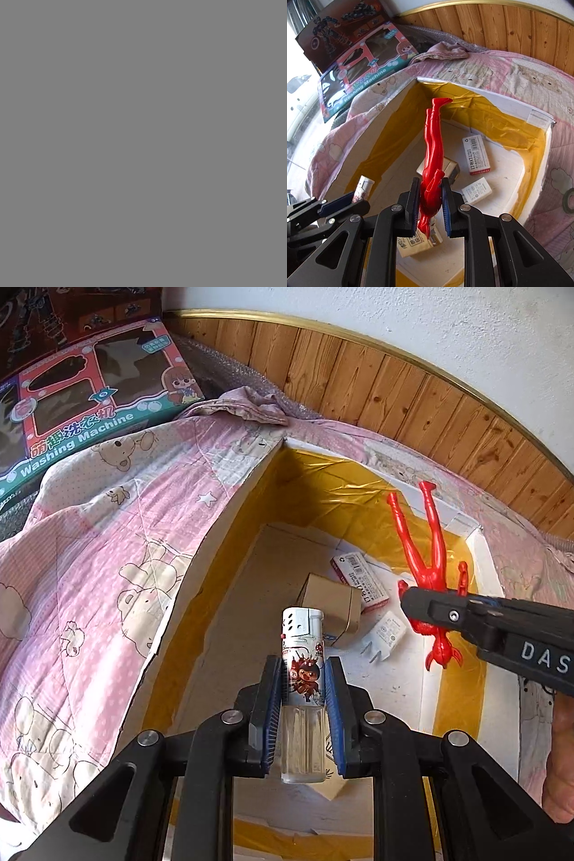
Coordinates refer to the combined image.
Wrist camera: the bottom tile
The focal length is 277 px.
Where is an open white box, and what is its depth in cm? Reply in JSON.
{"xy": [230, 522], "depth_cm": 18.4}
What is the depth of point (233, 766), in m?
0.066
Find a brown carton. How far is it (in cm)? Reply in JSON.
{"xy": [331, 602], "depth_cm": 23.5}
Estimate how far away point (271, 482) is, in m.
0.253
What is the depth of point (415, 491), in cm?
24.1
